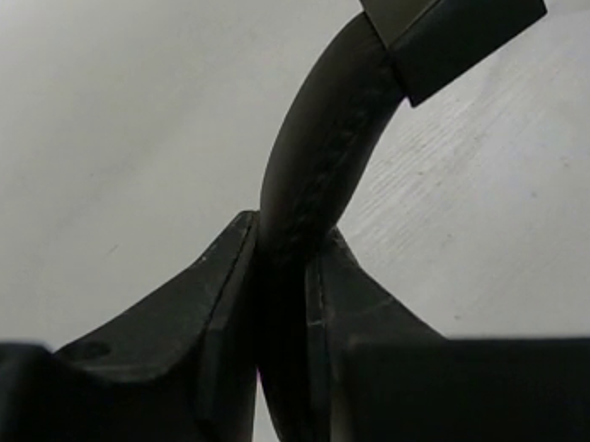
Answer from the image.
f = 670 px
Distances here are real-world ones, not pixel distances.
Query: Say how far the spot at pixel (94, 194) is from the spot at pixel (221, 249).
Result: The spot at pixel (94, 194) and the spot at pixel (221, 249) are 44.0 centimeters apart.
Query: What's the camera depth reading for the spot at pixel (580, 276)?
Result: The estimated depth of the spot at pixel (580, 276) from the camera is 46.3 centimeters.
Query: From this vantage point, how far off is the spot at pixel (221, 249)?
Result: The camera sees the spot at pixel (221, 249) at a depth of 11.6 centimeters.
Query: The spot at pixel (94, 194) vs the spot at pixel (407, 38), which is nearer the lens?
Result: In the depth comparison of the spot at pixel (94, 194) and the spot at pixel (407, 38), the closer one is the spot at pixel (407, 38).
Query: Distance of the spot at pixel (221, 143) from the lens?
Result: The distance from the camera to the spot at pixel (221, 143) comes out to 52.5 centimeters.
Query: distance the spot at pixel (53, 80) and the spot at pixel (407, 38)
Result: From the spot at pixel (53, 80) to the spot at pixel (407, 38) it is 51.9 centimeters.
